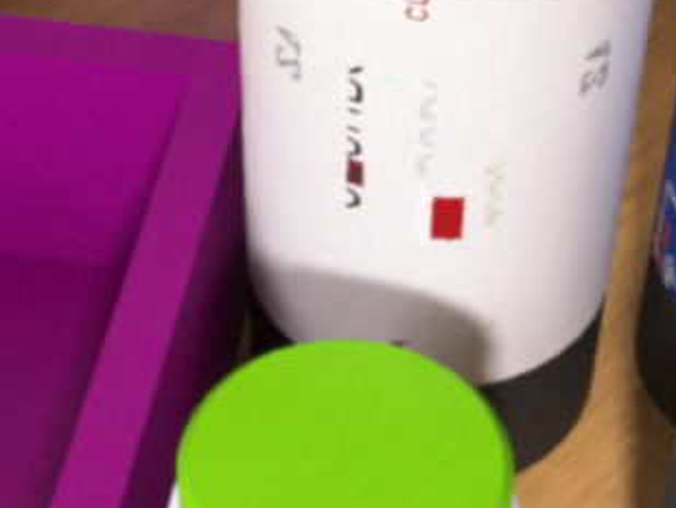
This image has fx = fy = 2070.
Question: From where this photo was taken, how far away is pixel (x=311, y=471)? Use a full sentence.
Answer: Measured from the camera, pixel (x=311, y=471) is 0.383 m away.

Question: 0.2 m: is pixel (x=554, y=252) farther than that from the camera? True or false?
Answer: True.

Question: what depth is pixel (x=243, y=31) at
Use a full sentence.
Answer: Measured from the camera, pixel (x=243, y=31) is 0.440 m away.

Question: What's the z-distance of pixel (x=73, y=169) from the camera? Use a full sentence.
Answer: The camera is separated from pixel (x=73, y=169) by 0.525 m.

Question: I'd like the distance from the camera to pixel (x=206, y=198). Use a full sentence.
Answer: From where the picture was taken, pixel (x=206, y=198) is about 0.466 m away.

